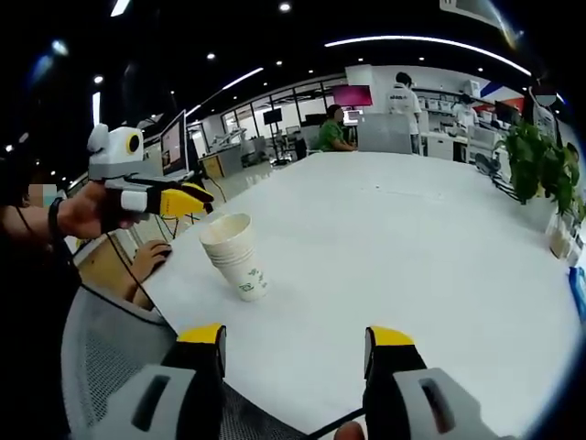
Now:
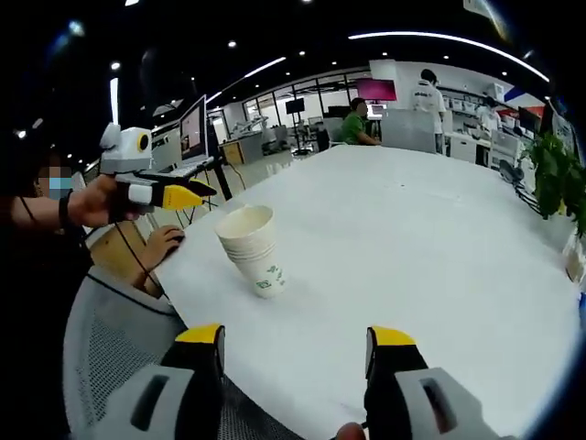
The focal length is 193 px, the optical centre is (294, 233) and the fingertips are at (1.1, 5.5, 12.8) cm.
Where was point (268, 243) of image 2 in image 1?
[247, 248]
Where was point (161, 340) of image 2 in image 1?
[154, 348]
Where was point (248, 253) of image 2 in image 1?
[229, 257]
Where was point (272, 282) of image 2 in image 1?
[254, 285]
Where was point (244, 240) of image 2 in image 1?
[225, 245]
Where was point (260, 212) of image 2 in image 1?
[238, 219]
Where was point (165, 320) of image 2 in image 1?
[156, 329]
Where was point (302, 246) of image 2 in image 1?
[282, 251]
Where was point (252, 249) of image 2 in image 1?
[232, 253]
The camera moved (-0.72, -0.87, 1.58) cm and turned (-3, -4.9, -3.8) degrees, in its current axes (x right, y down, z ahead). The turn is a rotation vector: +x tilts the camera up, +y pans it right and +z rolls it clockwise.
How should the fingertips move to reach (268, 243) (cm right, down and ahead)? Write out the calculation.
In image 1: (247, 248)
Lens distortion: small
With the camera's turn undone = (247, 248) rotated by (3, 4.9, 3.8) degrees = (264, 235)
Disparity in y = 235 − 243 = -8 px, too small to triangulate
Estimated depth ≈ 21.9 cm
Right of the camera = (x − centre x) × depth ÷ focal length = (268 − 294) × 21.9 ÷ 193 = -3.0 cm
Down from the camera = (y − centre y) × depth ÷ focal length = (243 − 233) × 21.9 ÷ 193 = 1.1 cm
From the fingertips = (right, down, depth) − fingertips = (-3.0, 1.1, 21.9) − (1.1, 5.5, 12.8) = (-4.1, -4.4, 9.1) cm
Between the fingers? no
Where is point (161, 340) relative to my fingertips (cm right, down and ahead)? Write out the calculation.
In image 1: (154, 348)
Lens distortion: too large to triangulate
Estimated depth ≈ 19.5 cm
Right of the camera ≈ -19.0 cm
Down from the camera ≈ 15.3 cm
From the fingertips = (right, down, depth) − fingertips = (-19.0, 15.3, 19.5) − (1.1, 5.5, 12.8) = (-20.1, 9.8, 6.7) cm
Between the fingers? no
